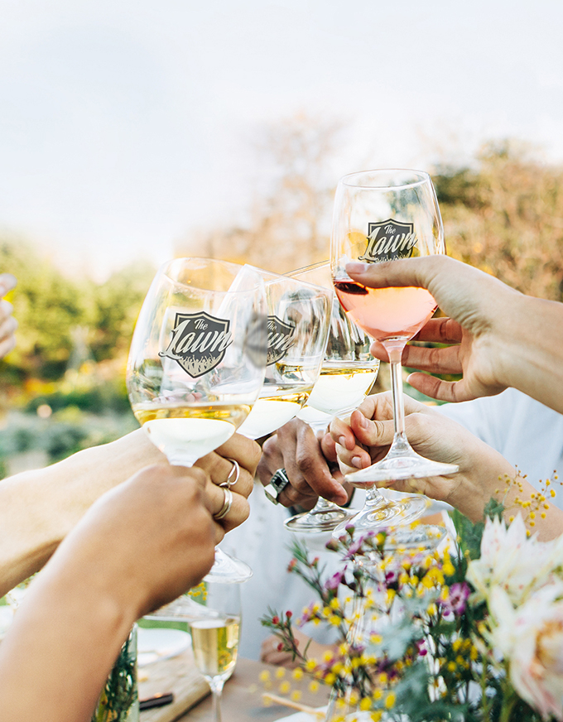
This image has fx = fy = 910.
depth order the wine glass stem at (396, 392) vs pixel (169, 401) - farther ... The wine glass stem at (396, 392).
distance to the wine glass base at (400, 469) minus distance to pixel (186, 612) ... -19 centimeters.
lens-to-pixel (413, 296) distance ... 62 centimeters.
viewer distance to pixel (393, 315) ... 63 centimeters.
